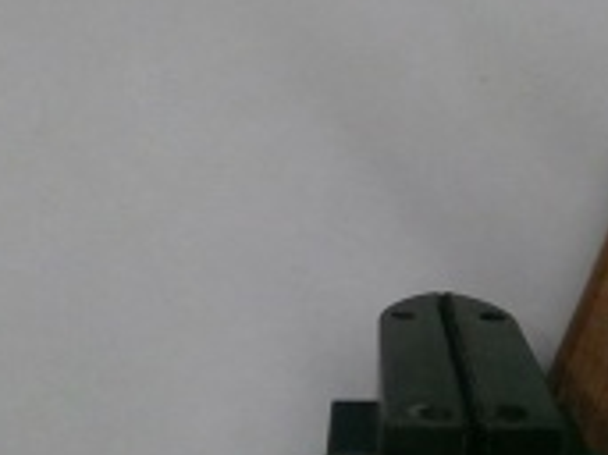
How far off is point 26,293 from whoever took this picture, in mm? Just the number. 127
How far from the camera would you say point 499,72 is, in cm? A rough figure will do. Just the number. 13
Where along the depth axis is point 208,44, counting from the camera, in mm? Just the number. 142
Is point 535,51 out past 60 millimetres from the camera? yes
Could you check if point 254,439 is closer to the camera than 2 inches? no
